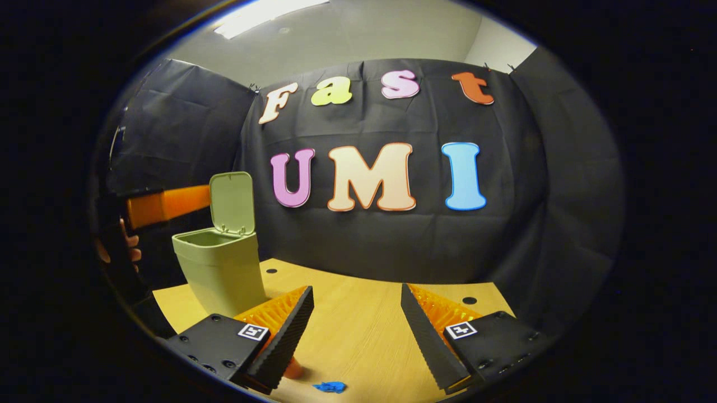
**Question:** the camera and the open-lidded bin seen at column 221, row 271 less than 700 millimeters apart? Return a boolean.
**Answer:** true

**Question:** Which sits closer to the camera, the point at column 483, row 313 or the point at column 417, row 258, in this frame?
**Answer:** point at column 483, row 313

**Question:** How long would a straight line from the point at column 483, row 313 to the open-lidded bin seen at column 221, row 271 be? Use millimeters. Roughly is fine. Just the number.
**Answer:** 758

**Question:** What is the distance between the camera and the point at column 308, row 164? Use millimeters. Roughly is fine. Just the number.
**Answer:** 783

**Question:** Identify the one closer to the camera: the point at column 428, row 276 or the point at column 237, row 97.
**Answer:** point at column 428, row 276

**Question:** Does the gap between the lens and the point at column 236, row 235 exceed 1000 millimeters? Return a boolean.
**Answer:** false

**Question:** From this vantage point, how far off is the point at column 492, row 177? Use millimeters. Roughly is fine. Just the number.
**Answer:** 550

